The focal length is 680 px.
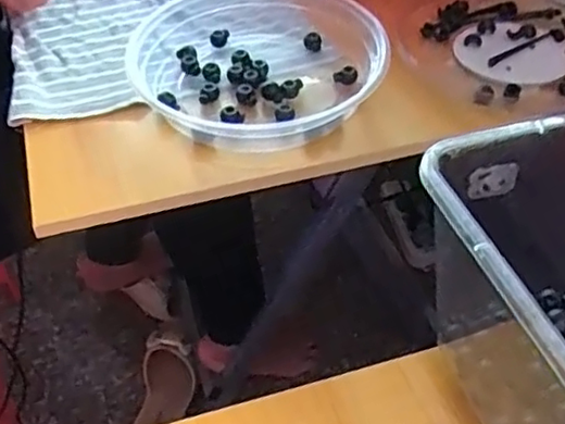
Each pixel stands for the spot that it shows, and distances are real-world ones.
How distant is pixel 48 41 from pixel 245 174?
0.915 feet

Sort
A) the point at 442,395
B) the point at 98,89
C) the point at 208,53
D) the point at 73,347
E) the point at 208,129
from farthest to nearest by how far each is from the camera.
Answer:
the point at 73,347 > the point at 208,53 > the point at 98,89 > the point at 208,129 > the point at 442,395

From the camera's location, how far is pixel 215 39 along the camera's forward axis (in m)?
0.65

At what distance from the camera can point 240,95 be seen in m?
0.58

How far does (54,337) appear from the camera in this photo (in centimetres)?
105.0

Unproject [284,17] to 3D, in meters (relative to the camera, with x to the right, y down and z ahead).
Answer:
(0.001, -0.192, 0.685)

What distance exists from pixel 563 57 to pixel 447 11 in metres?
0.13

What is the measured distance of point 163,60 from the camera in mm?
621

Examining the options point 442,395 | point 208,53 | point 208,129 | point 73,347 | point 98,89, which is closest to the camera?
point 442,395

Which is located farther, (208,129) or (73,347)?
(73,347)

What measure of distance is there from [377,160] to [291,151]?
0.228 feet

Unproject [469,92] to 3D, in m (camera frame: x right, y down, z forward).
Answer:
(0.167, -0.106, 0.626)

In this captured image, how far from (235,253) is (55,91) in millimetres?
552

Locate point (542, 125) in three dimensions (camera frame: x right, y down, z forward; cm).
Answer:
(14.2, -4.7, 38.7)

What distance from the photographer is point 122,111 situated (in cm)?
56.9

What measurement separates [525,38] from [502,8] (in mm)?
67

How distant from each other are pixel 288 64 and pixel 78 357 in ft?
2.06

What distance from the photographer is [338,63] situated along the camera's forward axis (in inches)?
24.55

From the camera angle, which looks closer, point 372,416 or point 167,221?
point 372,416

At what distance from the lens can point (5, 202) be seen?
0.59m

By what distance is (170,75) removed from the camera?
0.61 metres

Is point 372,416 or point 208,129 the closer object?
point 372,416

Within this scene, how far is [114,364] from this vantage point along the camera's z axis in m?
1.00
